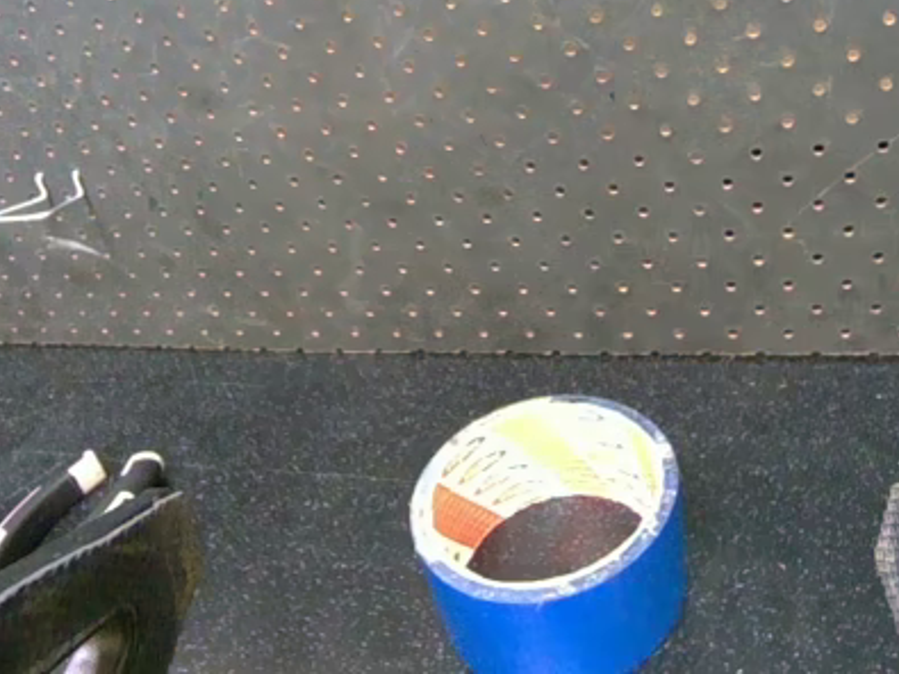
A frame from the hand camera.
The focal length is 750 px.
(1) gap between jaw tips and the tape roll at pixel <547, 529>?
(a) 21.0 centimetres
(b) 9.9 centimetres
Solution: a
